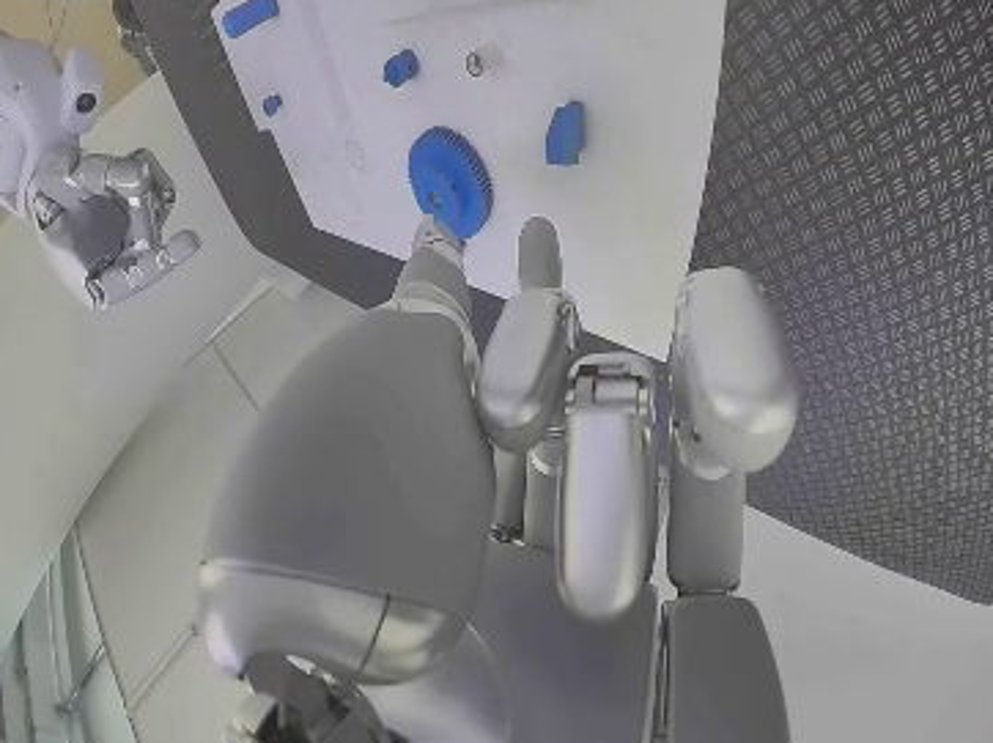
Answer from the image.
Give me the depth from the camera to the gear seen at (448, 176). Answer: Roughly 21.3 centimeters from the viewpoint.
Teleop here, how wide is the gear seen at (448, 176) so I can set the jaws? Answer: Maybe 5.9 centimeters.
